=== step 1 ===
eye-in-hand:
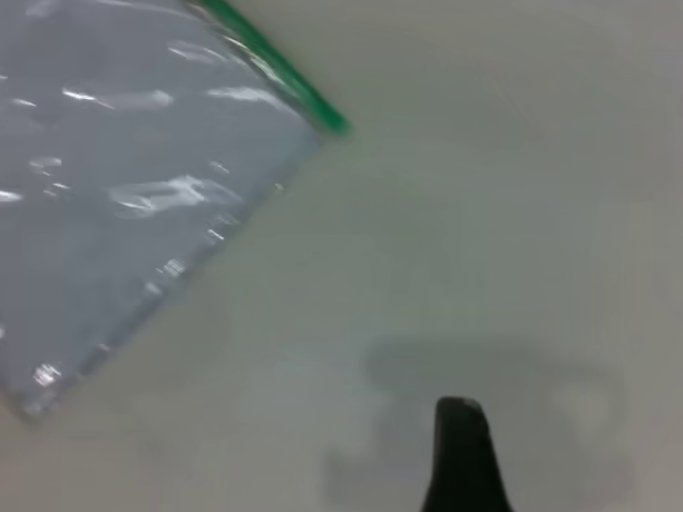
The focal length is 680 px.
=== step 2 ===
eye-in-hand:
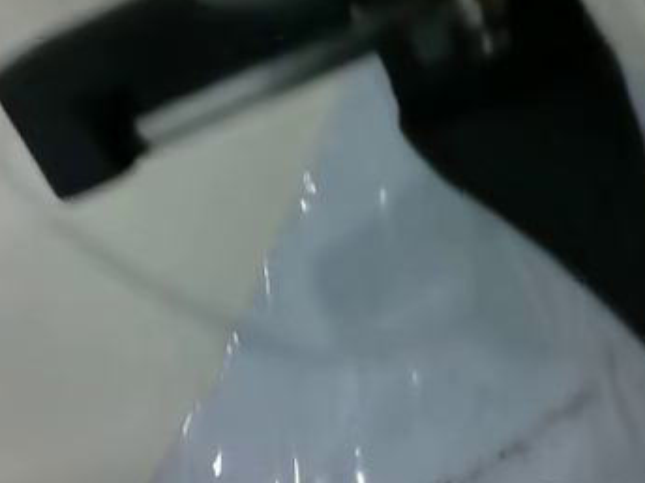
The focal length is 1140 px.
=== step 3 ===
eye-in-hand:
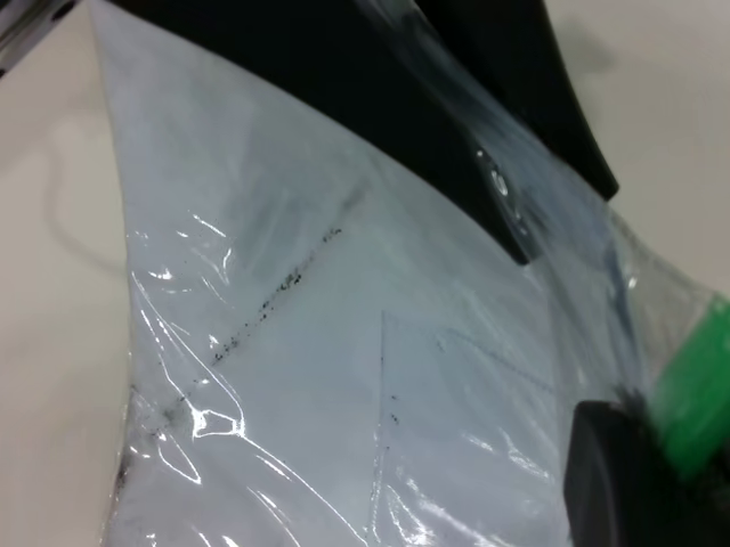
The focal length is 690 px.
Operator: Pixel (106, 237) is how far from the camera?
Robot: Approx. 11.7 inches
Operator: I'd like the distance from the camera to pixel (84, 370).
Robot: Approx. 11.4 inches
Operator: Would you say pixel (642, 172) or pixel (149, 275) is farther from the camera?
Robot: Pixel (149, 275)
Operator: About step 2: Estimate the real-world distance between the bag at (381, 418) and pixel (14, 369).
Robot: Approx. 4.2 inches
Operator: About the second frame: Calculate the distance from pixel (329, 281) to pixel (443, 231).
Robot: Approx. 1.3 inches
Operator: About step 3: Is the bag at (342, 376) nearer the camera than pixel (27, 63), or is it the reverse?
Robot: The bag at (342, 376)
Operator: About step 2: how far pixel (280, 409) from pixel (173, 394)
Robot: Approx. 1.2 inches
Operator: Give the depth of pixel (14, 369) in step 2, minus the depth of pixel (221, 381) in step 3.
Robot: 1.7 inches
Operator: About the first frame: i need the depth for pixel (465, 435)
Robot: Approx. 4.3 inches
